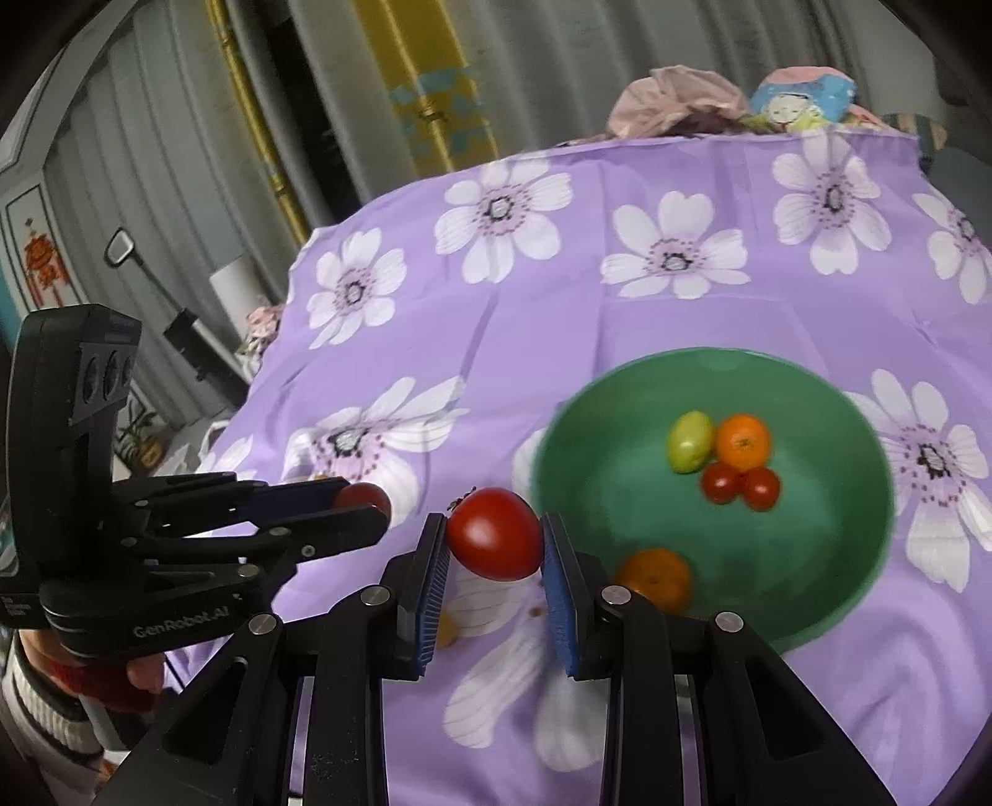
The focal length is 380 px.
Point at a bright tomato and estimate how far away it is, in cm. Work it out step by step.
Location: (494, 532)
Edge pixels: (446, 534), (542, 534)
Size in pixels = 542 - 446 = 96 px
Actual size ≈ 2.8 cm
Depth = focal length × actual size / size in pixels = 380 × 2.8 / 96 = 11.1 cm
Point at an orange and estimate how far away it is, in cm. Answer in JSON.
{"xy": [659, 575], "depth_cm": 16.7}
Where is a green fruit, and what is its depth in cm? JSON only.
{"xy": [690, 438], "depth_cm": 24.1}
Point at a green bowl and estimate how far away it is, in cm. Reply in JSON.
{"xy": [793, 566], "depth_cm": 16.8}
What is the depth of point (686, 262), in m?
0.51
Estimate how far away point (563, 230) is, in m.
0.55
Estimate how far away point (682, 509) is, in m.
0.23
